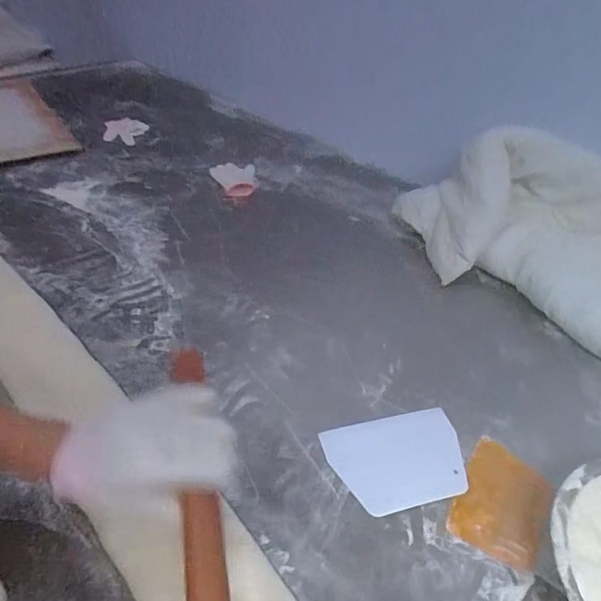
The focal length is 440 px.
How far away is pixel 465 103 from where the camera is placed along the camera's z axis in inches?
37.25

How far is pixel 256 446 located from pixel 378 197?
34.31 inches

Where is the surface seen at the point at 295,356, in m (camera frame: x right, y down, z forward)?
(-0.008, 0.092, 0.719)

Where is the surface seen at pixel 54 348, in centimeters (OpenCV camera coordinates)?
(-39.0, 7.7, 69.0)

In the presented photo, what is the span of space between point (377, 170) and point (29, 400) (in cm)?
94.4

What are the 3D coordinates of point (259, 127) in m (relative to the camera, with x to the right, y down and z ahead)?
(-0.127, -0.532, 1.337)

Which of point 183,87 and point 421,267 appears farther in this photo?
point 183,87

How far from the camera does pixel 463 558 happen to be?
1.656 feet

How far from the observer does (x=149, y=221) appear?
0.972 metres

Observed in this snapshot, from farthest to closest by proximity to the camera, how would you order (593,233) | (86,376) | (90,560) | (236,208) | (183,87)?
(183,87) > (236,208) > (593,233) > (86,376) > (90,560)

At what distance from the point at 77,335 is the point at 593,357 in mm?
880

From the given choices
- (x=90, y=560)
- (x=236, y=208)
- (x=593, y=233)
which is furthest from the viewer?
(x=236, y=208)

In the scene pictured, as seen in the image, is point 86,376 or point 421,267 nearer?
point 86,376

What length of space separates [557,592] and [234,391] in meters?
0.466

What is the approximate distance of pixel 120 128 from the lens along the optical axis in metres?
1.334

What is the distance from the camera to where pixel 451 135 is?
1067 millimetres

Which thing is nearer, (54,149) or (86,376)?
(86,376)

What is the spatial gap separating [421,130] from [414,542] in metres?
0.889

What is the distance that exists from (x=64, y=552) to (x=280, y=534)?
236mm

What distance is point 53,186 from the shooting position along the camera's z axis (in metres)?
1.086

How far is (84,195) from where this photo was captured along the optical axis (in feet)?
3.465

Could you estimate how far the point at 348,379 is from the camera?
2.271 feet

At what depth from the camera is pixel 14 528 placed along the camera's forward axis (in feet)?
1.596
